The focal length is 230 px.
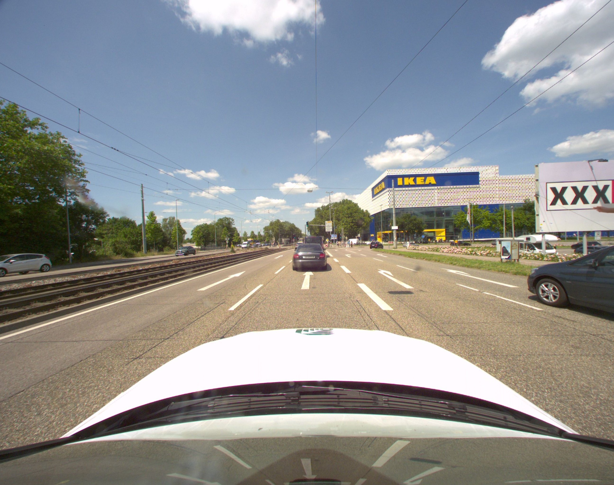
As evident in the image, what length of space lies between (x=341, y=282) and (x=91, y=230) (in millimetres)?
34114

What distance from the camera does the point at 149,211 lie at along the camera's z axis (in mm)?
43447

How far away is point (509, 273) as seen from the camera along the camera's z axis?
9.81 meters

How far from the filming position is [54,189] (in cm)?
2173

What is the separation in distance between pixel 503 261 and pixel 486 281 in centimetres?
462

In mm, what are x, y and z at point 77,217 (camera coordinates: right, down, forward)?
(-27991, -2833, 27547)

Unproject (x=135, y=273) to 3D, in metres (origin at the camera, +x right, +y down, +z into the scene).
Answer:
(-11.09, 2.02, 14.48)

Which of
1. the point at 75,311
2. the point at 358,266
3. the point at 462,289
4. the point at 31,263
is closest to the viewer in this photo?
the point at 75,311

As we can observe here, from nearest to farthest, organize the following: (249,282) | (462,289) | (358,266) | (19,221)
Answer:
(462,289), (249,282), (358,266), (19,221)

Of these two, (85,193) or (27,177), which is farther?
(85,193)

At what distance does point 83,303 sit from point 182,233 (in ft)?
181

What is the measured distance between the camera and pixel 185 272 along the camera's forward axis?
12.4m

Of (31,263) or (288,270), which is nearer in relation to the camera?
(288,270)

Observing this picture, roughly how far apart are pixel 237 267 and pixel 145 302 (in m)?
8.07

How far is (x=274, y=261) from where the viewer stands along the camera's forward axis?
1821 cm

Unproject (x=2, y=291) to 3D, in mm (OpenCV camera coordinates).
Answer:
(-11301, 1829, 8401)

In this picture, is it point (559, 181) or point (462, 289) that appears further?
point (559, 181)

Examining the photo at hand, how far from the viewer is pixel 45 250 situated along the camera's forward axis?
23067 millimetres

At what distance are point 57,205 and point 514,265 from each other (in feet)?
118

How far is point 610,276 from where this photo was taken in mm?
4163

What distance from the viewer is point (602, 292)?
4278 millimetres

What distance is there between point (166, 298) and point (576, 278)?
9724 mm

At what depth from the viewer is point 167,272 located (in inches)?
523
